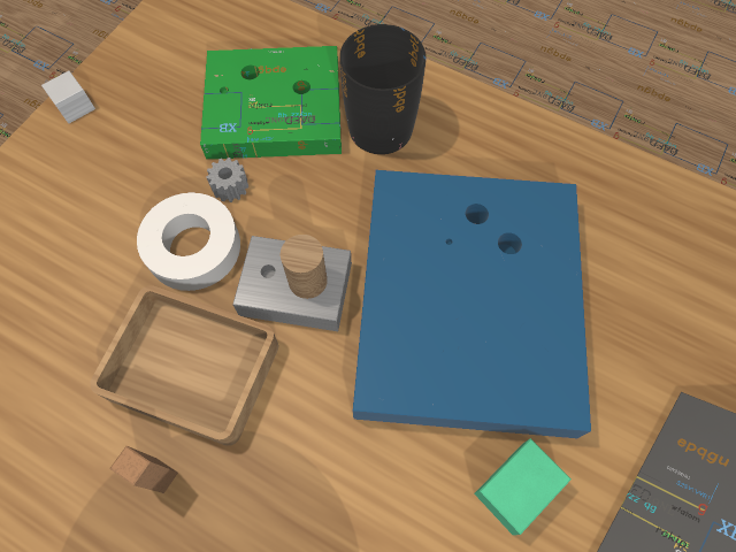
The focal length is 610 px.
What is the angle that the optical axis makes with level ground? 66 deg
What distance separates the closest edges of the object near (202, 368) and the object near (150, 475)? 21 millimeters
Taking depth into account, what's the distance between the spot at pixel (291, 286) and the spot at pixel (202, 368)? 77 millimeters
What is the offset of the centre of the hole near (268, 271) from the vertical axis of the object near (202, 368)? 75 millimeters
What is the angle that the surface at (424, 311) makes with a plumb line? 90 deg
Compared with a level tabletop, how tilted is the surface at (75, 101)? 89 deg
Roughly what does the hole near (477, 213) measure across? 15 millimeters
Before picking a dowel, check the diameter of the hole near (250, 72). 14 millimeters
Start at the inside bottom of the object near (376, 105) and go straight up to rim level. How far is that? 72 millimeters
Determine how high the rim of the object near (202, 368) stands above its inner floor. 19 millimeters
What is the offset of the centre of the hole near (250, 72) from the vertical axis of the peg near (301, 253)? 180 millimeters
